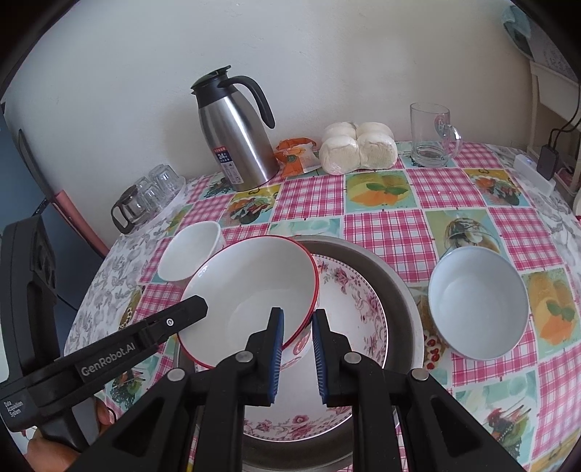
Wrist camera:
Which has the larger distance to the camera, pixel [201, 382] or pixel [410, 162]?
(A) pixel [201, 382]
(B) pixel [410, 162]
B
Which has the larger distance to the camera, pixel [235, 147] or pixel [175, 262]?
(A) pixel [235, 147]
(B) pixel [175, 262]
A
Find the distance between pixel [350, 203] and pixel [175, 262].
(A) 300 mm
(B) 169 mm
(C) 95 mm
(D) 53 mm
A
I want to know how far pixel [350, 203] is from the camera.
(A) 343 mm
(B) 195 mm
A
